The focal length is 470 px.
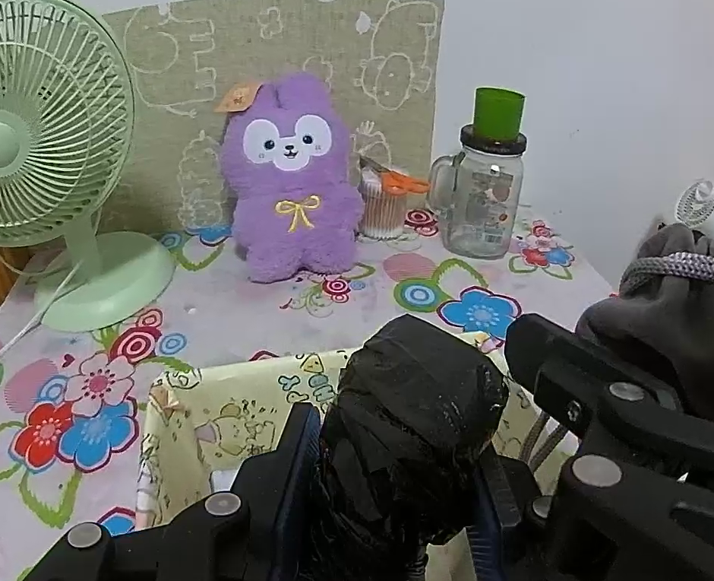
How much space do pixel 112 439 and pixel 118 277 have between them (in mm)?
196

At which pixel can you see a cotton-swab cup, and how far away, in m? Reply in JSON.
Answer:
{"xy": [383, 206], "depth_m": 0.528}

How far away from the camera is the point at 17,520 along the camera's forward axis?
9.41 inches

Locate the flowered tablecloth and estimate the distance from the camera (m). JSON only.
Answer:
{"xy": [72, 373], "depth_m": 0.363}

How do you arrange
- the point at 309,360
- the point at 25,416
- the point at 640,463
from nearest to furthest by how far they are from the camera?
the point at 640,463 < the point at 309,360 < the point at 25,416

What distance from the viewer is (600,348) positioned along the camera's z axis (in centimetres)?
9.4

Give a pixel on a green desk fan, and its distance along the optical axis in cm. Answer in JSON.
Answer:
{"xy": [11, 130], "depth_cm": 25.3}

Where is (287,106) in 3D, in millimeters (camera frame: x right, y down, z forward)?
(-76, -196, 469)

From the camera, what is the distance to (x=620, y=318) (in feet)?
0.318

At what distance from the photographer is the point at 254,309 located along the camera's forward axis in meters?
0.444

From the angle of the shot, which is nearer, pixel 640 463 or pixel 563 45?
pixel 640 463

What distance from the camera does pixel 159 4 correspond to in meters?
0.412

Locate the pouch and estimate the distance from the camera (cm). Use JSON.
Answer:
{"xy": [695, 343], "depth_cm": 8.3}

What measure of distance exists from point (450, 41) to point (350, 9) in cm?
12.8

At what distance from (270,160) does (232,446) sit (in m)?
0.286

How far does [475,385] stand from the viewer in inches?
3.59

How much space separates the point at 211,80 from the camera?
478mm

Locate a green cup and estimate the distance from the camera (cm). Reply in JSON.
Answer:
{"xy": [500, 113], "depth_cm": 43.3}

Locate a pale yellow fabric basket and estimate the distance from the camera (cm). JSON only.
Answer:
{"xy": [224, 411], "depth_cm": 25.1}

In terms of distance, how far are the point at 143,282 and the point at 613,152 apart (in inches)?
26.74

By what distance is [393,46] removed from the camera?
496 millimetres

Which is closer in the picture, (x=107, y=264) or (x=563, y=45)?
(x=107, y=264)

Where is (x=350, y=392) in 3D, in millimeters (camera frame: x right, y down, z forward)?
(-1, 22, 101)
